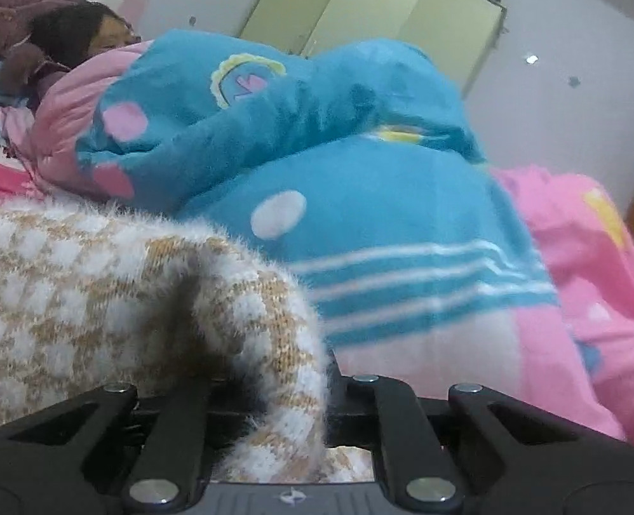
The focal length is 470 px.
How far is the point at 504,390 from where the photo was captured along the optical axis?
26.4 cm

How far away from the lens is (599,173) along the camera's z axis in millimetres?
2013

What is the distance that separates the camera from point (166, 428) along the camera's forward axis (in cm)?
7.3

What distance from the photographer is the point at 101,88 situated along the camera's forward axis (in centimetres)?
66.6

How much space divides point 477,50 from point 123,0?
1.416 metres

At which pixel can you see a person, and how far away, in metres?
(94,35), 0.807 metres

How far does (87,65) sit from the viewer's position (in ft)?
2.318

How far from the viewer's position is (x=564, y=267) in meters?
0.485

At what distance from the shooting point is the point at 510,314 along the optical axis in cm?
28.7

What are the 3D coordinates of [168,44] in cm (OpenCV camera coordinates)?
(-20.5, -29.6, 58.9)

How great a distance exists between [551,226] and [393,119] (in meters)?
0.226

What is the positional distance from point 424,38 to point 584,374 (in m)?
1.902

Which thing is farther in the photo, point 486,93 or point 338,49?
point 486,93

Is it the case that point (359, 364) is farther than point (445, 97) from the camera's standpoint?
No

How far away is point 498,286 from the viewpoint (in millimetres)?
306

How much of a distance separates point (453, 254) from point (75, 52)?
0.821 m

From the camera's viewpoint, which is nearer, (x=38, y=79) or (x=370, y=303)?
(x=370, y=303)

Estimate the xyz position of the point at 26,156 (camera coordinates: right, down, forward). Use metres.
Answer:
(-0.520, -0.178, 0.724)

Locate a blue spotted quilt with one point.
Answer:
[298,162]
